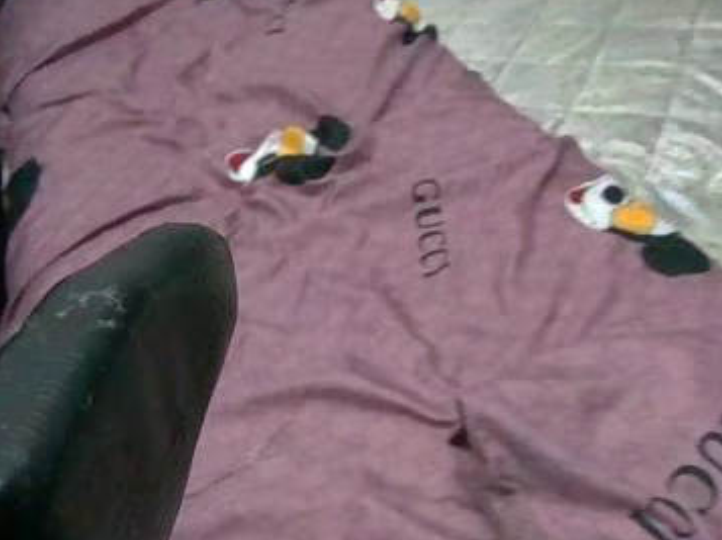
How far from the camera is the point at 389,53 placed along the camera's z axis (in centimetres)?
90.8

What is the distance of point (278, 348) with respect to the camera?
0.587m

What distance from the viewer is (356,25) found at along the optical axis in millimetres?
955

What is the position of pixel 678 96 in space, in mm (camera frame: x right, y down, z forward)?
(322, -176, 802)

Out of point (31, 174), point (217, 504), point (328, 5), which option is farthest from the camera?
point (328, 5)

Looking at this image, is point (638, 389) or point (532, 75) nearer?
point (638, 389)

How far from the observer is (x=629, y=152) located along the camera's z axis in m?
0.745

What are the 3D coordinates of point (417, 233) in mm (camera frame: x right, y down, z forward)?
(46, -30, 660)

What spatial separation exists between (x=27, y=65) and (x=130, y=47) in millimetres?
124

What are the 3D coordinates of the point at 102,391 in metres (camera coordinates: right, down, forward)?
(-0.021, 0.010, 0.069)

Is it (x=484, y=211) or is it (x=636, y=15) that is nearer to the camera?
(x=484, y=211)

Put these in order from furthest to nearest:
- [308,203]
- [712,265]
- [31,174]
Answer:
[31,174] > [308,203] > [712,265]

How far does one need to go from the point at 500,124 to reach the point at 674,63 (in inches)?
9.56

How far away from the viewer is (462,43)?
96.3 cm

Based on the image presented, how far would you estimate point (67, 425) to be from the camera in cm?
6.5

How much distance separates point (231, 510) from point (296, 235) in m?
0.253

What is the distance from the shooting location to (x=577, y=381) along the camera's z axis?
1.444 feet

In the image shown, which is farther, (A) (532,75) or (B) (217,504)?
(A) (532,75)

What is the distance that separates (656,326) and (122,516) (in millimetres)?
521

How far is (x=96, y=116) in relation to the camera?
895 mm

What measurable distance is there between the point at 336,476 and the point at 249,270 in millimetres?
220

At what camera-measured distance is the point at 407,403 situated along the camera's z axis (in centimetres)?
52.3

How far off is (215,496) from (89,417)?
455 mm
